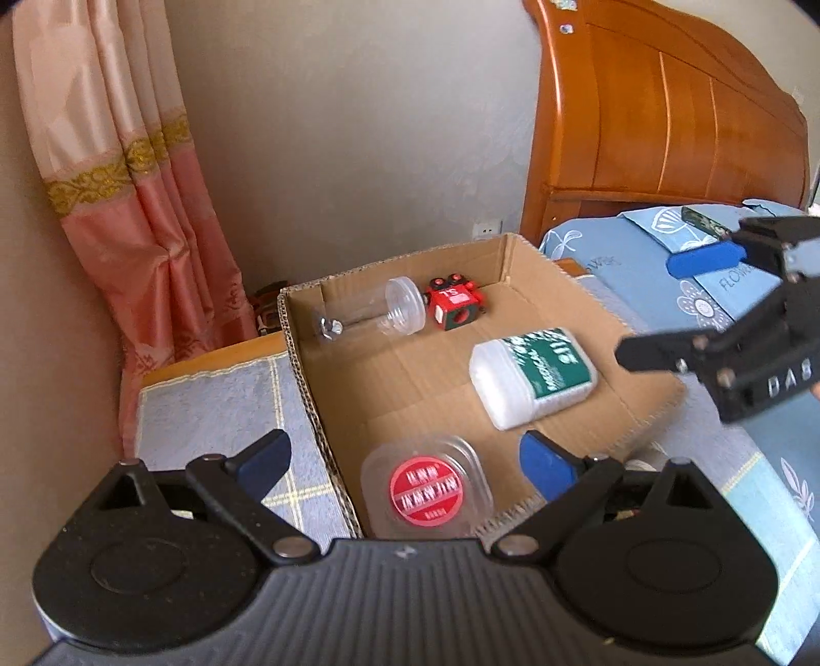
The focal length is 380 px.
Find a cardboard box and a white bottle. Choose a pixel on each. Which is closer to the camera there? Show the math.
Cardboard box: at (408, 387), depth ≈ 31.5 cm
White bottle: at (525, 378), depth ≈ 25.9 cm
Compare the depths: 25.9 < 31.5
Closer: white bottle
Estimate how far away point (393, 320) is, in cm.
35.4
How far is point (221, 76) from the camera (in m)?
0.54
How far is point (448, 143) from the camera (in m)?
0.78
